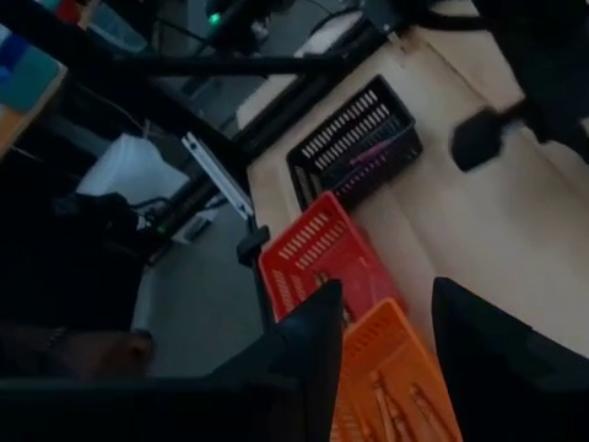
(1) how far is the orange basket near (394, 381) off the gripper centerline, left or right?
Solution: right 1.0 in
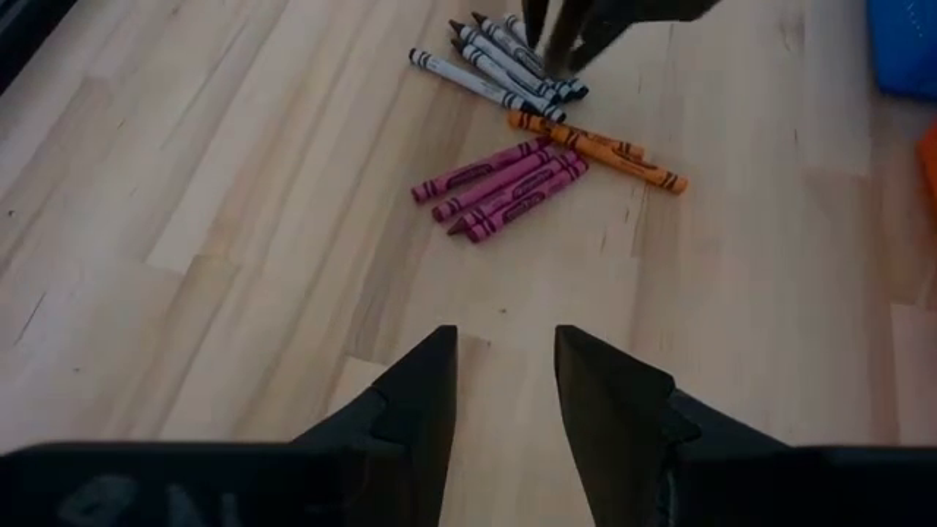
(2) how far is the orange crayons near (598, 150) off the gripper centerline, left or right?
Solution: right 2.4 in
